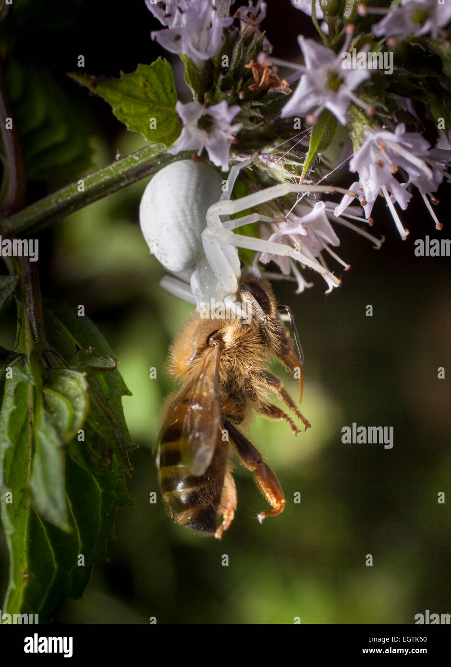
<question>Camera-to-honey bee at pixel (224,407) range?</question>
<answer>Approx. 4.4 cm.</answer>
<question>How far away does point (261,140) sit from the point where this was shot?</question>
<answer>Approx. 4.1 cm.</answer>
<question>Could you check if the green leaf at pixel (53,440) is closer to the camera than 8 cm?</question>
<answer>Yes.</answer>
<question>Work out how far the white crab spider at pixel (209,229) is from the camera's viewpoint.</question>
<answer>Approx. 4.2 cm.</answer>
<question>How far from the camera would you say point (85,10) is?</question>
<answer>Approx. 5.4 cm.</answer>
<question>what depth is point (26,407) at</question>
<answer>Approx. 4.1 cm.</answer>
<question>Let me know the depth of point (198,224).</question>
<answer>Approx. 4.3 cm.</answer>
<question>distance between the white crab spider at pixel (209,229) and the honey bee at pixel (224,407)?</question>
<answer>Approx. 0.9 cm.</answer>
